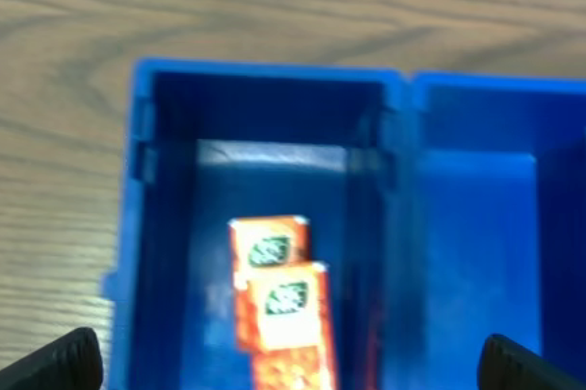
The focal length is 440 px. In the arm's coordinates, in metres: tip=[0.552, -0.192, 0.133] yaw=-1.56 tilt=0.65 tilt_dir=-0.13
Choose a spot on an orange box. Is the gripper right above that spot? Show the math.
Orange box: at (295, 356)
Spot straight below the gripper: (273, 322)
Gap right in the picture ≈ 0.009 m
Gap up in the picture ≈ -0.012 m
Picture right, in the arm's axes = (cos(yaw), sin(yaw)) = (cos(-1.56), sin(-1.56)) = (0.011, -1.000)
Picture up, in the arm's axes = (-sin(yaw), cos(yaw)) = (1.000, 0.011)
Move = gap right × picture right + gap up × picture up = 0.009 × (0.011, -1.000) + (-0.012) × (1.000, 0.011) = (-0.012, -0.009) m
Goal = tip + move = (0.552, -0.192) + (-0.012, -0.009) = (0.540, -0.201) m
Distance to move = √((-0.012)² + (-0.009)²) = 0.015 m
Lined up (within 0.02 m)? 0.015 < 0.02, so yes
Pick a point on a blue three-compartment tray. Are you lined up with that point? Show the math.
Blue three-compartment tray: at (508, 197)
Spot straight below the gripper: (273, 322)
Gap right in the picture ≈ 0.124 m
Gap up in the picture ≈ 0.063 m
Picture right, in the arm's axes = (cos(yaw), sin(yaw)) = (cos(-1.56), sin(-1.56)) = (0.011, -1.000)
Picture up, in the arm's axes = (-sin(yaw), cos(yaw)) = (1.000, 0.011)
Move = gap right × picture right + gap up × picture up = 0.124 × (0.011, -1.000) + 0.063 × (1.000, 0.011) = (0.064, -0.123) m
Goal = tip + move = (0.552, -0.192) + (0.064, -0.123) = (0.616, -0.315) m
Distance to move = √(0.064² + (-0.123)²) = 0.139 m
Lined up (within 0.02 m)? 0.139 ≥ 0.02, so no
